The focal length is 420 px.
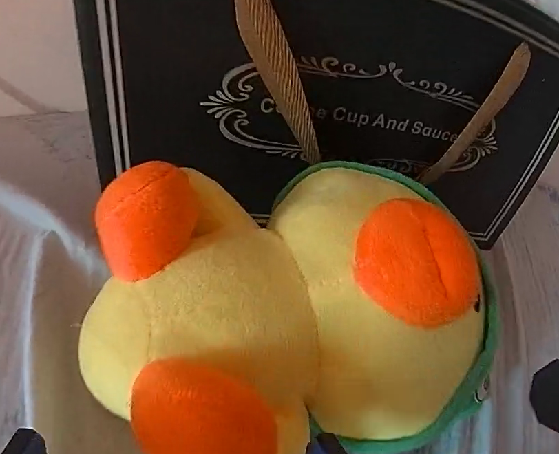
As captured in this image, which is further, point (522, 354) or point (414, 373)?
point (522, 354)

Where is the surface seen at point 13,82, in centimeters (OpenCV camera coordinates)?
(-18.8, -12.3, 26.4)

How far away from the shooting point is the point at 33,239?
20.7 centimetres

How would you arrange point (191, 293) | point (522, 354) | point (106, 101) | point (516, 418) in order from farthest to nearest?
point (522, 354), point (516, 418), point (106, 101), point (191, 293)

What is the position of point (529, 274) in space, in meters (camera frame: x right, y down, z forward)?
(0.195, 0.023, 0.286)

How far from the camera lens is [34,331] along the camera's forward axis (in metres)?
0.165

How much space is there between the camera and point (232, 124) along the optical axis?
17.0 centimetres

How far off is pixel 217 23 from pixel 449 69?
0.324ft

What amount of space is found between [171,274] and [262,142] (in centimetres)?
8.8

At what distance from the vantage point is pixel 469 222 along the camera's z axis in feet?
0.820

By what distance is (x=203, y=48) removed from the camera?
0.471ft

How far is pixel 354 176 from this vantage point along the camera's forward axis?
0.143 m

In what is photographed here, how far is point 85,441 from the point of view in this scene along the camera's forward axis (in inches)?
5.59

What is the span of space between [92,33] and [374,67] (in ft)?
0.348

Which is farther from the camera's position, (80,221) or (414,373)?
(80,221)

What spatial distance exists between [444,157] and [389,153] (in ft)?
0.091

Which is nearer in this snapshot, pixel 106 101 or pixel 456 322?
pixel 456 322

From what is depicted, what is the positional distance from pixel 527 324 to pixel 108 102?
0.908 feet

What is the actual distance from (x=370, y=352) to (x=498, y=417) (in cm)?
14.5

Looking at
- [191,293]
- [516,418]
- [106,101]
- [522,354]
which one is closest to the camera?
[191,293]

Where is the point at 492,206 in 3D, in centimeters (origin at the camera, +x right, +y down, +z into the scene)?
(13.4, -2.0, 24.2)

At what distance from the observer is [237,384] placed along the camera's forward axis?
9.8 centimetres

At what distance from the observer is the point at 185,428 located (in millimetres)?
88
